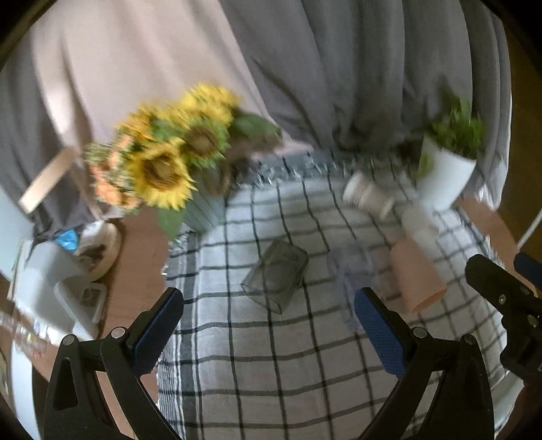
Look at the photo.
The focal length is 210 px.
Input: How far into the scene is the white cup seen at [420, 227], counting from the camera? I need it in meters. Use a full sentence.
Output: From the lens, the white cup seen at [420, 227] is about 0.279 meters away.
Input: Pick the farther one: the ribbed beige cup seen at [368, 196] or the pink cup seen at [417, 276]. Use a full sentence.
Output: When the ribbed beige cup seen at [368, 196] and the pink cup seen at [417, 276] are compared by camera distance, the farther is the ribbed beige cup.
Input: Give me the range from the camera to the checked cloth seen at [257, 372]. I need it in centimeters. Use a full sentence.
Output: From the viewpoint of this photo, the checked cloth seen at [257, 372] is 23.2 centimeters away.
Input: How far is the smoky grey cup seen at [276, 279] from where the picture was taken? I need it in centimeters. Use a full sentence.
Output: From the lens, the smoky grey cup seen at [276, 279] is about 32.5 centimeters away.
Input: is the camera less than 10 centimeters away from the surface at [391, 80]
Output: nope
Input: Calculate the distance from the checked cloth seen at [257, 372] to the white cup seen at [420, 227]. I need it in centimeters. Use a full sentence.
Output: Going straight from the checked cloth seen at [257, 372] to the white cup seen at [420, 227] covers 33.5 centimeters.
